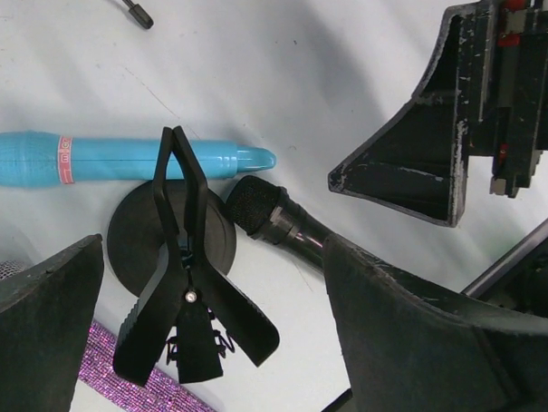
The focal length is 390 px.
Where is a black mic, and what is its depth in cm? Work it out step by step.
Position in the image: (276, 221)
Edge pixels: (270, 242), (291, 200)
Span in pixels = sqrt((291 - 270)**2 + (242 - 200)**2) = 47 px
True span ~ 3.8 cm
Depth = focal length * true span / span in pixels = 390 * 3.8 / 47 = 31.5 cm
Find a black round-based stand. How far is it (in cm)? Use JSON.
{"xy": [135, 232], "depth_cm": 32.0}
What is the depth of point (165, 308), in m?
0.118
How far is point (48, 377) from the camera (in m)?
0.100
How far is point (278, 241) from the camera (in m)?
0.316
